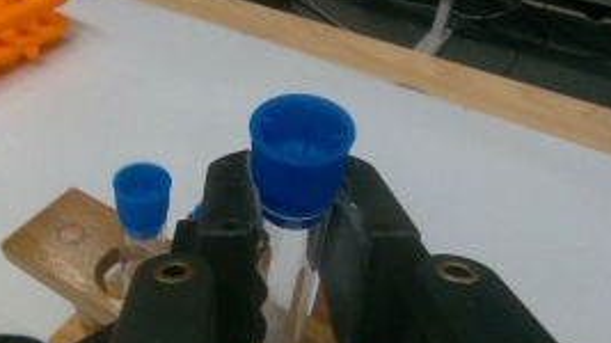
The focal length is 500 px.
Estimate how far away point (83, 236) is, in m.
0.176
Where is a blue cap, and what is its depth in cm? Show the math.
Pixel: (143, 181)
Endpoints: (141, 163), (141, 236)
Apparent span = 236 − 163 = 73 px
True span ≈ 2.1 cm
Depth = focal length × true span / apparent span = 500 × 2.1 / 73 = 14.4 cm
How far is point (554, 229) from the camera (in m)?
0.292
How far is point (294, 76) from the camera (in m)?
0.407
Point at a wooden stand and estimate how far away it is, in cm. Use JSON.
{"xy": [60, 248], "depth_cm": 17.2}
